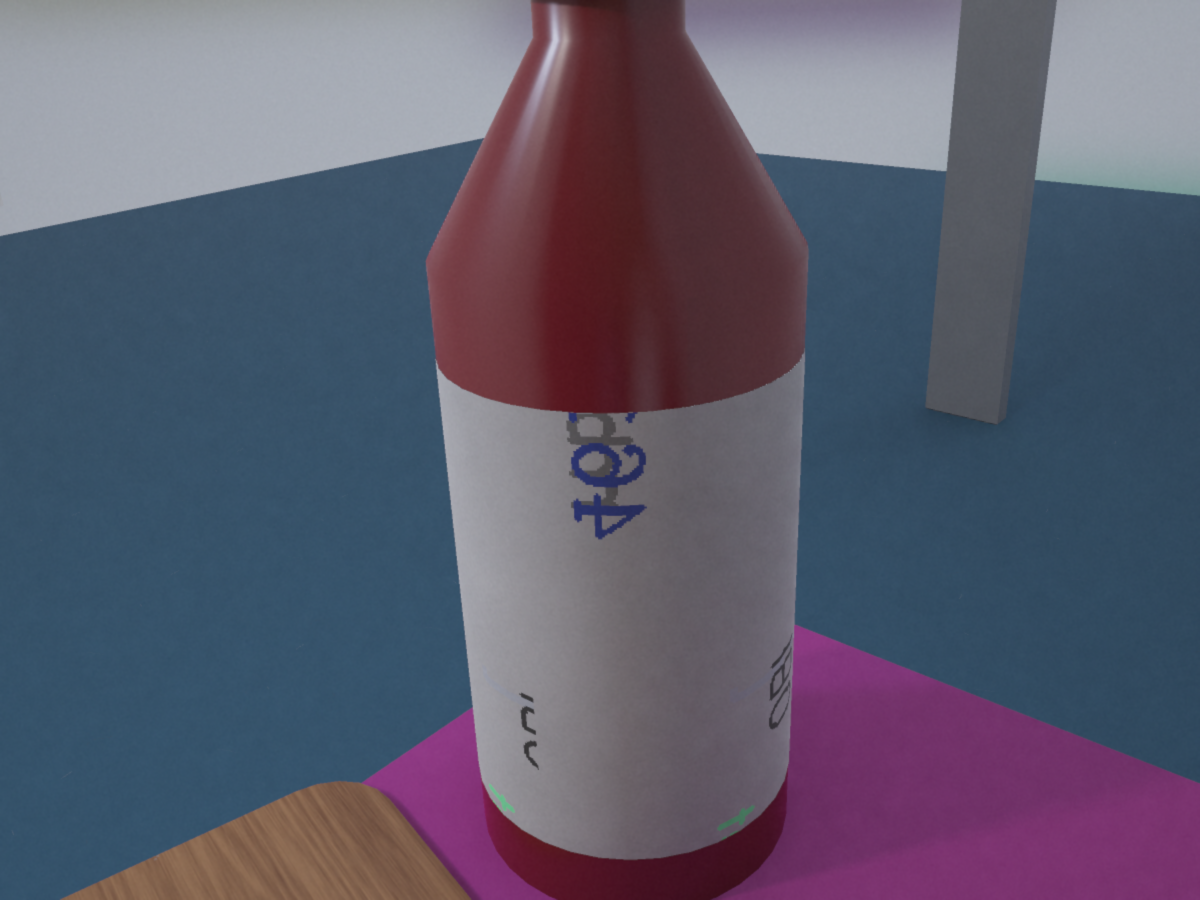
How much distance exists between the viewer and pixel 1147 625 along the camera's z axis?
152.5cm

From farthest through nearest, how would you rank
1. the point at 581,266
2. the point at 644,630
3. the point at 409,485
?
the point at 409,485 → the point at 644,630 → the point at 581,266

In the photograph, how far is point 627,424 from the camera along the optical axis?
180 mm

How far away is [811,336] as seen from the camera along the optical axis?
2.683m

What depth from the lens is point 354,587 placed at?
170.0cm

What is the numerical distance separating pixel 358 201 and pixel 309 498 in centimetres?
265.3

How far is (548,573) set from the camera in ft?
0.639

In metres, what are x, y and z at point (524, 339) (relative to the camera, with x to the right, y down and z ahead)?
(-0.012, -0.018, 0.178)

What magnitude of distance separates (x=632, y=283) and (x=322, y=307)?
118.94 inches

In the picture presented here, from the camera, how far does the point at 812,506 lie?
188.2 centimetres

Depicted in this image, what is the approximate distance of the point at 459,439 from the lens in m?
0.199

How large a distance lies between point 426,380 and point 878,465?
1046 mm

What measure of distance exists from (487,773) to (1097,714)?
1.316m

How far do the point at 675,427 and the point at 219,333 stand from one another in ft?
9.534

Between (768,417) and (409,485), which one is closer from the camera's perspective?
(768,417)

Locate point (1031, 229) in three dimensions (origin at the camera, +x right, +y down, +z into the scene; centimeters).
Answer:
(138.6, -70.8, 354.7)

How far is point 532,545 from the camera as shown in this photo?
19.4 centimetres

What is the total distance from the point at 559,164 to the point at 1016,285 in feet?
6.711

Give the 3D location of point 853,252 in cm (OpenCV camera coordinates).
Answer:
(77.5, -60.4, 337.7)

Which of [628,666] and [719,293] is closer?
[719,293]

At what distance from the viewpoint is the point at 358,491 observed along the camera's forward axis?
2004 millimetres

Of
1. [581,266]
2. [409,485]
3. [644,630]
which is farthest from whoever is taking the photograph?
[409,485]
